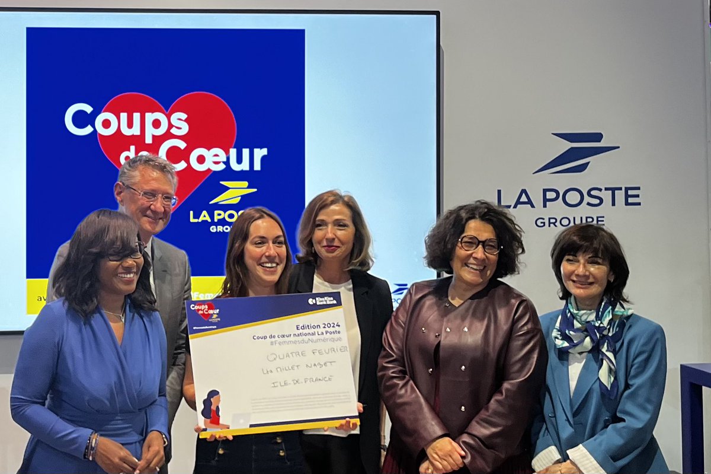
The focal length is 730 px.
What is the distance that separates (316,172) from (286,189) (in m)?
0.18

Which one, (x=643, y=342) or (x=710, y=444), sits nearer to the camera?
(x=643, y=342)

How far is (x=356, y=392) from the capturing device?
2.77 m

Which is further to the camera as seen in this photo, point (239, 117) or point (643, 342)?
point (239, 117)

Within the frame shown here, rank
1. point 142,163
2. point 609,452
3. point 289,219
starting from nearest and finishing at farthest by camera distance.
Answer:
point 609,452 < point 142,163 < point 289,219

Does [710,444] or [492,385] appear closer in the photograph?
[492,385]

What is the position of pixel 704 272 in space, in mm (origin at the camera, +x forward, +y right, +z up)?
(4070, 1933, -197)

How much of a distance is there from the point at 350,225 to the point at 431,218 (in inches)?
45.8

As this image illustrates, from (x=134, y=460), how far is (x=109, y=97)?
2.06m

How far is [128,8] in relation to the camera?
150 inches

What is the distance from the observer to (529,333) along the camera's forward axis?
2598 mm

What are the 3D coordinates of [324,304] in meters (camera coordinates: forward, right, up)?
(2.70, -0.11, -0.25)

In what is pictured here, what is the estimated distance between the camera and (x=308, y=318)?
268cm

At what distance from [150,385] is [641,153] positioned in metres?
2.91

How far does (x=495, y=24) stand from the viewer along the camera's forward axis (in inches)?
157

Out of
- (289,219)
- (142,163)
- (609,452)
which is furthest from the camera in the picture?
(289,219)

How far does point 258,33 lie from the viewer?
3.87 meters

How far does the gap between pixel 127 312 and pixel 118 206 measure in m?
1.38

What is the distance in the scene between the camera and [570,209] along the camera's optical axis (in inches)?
158

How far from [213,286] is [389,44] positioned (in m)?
1.58

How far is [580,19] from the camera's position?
13.2 feet

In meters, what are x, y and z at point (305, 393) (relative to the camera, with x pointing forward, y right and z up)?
(2.62, -0.18, -0.56)

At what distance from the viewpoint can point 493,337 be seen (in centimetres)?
260
